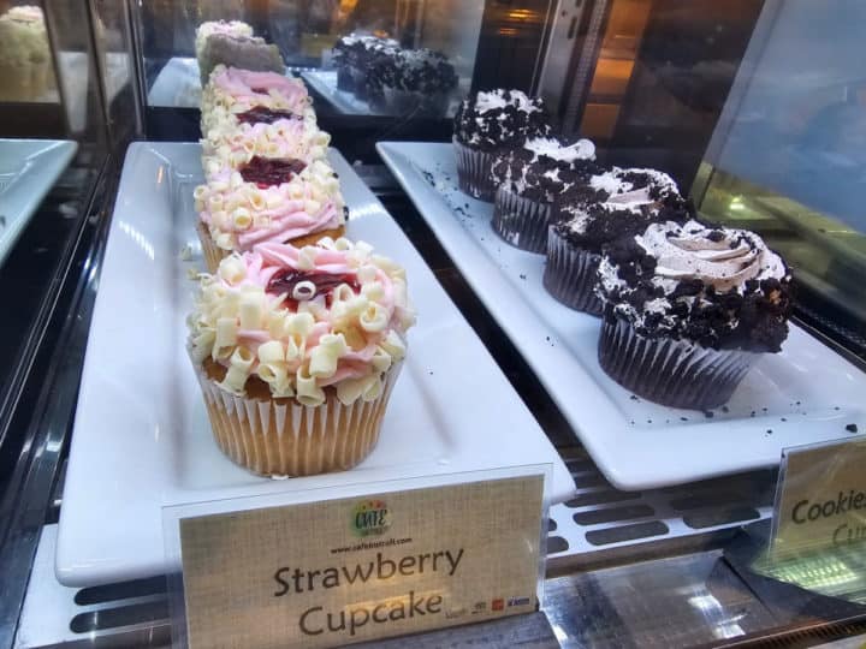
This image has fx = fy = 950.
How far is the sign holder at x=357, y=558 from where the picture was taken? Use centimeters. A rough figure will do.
28 cm

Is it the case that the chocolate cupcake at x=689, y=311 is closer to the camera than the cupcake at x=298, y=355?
Nope

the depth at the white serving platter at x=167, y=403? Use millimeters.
386 mm

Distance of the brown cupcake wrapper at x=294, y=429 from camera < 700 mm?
Yep

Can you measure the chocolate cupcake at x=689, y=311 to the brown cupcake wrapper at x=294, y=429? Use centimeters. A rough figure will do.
18 cm

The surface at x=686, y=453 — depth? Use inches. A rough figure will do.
15 in

